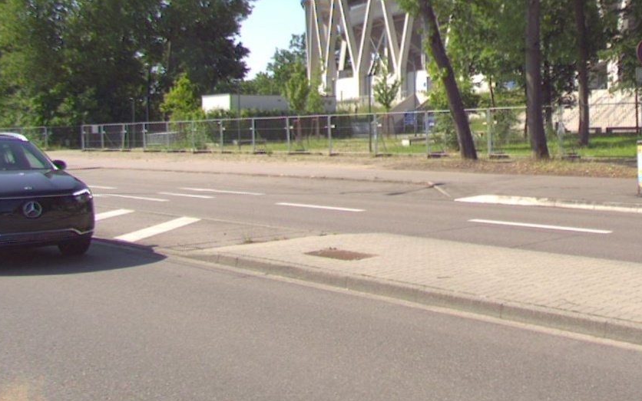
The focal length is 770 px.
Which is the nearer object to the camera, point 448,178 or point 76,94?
point 448,178

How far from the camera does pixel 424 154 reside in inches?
1464

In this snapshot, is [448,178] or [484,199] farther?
[448,178]

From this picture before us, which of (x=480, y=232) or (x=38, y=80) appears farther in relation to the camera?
(x=38, y=80)

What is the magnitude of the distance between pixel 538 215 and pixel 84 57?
64370mm

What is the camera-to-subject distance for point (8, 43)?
7580 cm

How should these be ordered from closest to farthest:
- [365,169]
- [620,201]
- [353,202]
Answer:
1. [620,201]
2. [353,202]
3. [365,169]

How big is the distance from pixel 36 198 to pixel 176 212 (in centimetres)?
628

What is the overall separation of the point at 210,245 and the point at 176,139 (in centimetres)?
5272

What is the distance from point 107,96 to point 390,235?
66.6m

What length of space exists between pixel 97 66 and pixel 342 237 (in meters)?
66.2

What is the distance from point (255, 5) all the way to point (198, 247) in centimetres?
7139

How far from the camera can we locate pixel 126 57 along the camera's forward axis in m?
78.0

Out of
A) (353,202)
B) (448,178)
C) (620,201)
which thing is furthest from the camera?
(448,178)

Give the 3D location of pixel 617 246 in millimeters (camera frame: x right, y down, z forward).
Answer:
(4076, 649, 10171)

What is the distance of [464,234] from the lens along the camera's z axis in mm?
12030

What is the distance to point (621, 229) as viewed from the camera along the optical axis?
39.2 feet

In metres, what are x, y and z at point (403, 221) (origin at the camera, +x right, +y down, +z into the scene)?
(1.54, 0.39, 14.20)

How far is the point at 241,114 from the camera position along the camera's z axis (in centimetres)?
6021

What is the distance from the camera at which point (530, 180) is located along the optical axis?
21.4 m

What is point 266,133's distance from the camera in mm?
61581

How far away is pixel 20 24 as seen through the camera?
72968 millimetres

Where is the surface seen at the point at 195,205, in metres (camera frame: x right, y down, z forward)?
(-2.89, 0.09, 19.22)
